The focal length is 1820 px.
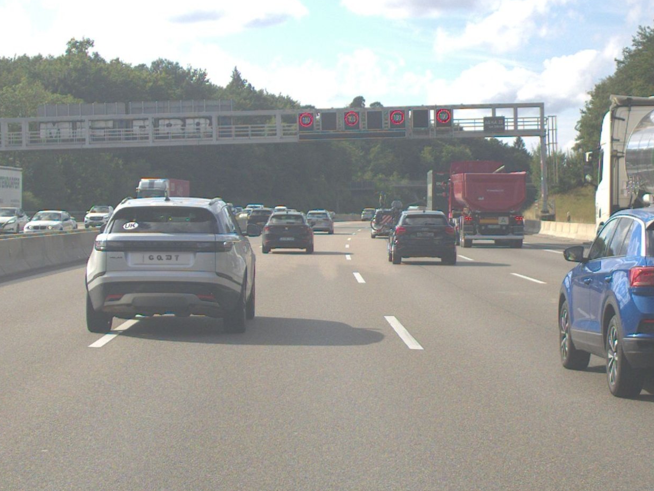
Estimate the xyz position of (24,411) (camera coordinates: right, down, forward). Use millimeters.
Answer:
(-2254, 1227, 13550)

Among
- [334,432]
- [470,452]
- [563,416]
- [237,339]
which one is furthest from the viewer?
[237,339]

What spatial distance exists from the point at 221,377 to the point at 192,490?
6.37m

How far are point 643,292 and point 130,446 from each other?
452 cm

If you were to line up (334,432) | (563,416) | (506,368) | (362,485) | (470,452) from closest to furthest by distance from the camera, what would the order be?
(362,485)
(470,452)
(334,432)
(563,416)
(506,368)

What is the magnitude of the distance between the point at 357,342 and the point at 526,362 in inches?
113

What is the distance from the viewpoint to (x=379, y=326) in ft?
76.9

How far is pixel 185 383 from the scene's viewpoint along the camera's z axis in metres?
15.7

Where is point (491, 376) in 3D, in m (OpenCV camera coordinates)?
(1.49, 1.18, 16.59)

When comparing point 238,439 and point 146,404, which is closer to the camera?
point 238,439

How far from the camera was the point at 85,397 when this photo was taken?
47.5ft

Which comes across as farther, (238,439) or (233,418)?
(233,418)

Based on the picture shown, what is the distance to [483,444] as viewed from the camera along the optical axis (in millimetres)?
11797

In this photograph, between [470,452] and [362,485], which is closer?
[362,485]

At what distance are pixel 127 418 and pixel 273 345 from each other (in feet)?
22.6

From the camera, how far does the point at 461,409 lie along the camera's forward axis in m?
13.9

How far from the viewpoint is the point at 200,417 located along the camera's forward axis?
13.2 meters

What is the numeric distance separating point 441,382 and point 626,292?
6.68 ft

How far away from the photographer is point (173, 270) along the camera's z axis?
19.8 m

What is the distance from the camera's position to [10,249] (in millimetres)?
39105

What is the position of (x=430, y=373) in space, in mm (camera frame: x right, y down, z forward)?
(948, 1170, 16817)

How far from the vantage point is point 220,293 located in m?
20.1

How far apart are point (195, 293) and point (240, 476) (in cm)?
959
